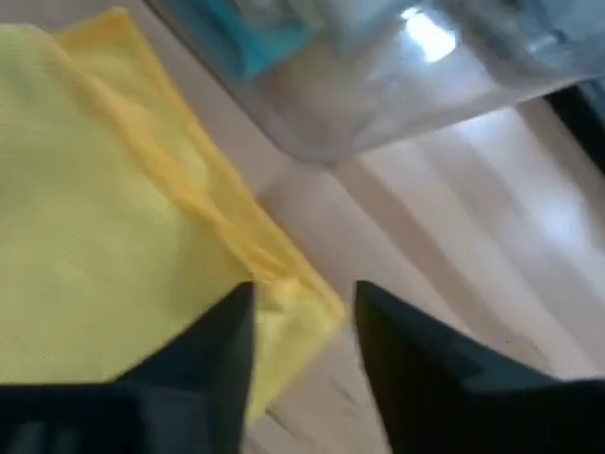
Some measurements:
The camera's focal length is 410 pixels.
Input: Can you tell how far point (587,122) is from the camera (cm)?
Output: ~27.0 centimeters
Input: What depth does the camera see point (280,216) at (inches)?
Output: ~6.6 inches
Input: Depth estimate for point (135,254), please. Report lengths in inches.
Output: ~5.5 inches
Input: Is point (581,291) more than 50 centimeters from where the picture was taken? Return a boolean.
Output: false
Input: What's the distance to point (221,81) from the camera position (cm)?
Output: ~16.5 centimeters
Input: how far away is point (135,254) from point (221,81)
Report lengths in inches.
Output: ~3.1 inches
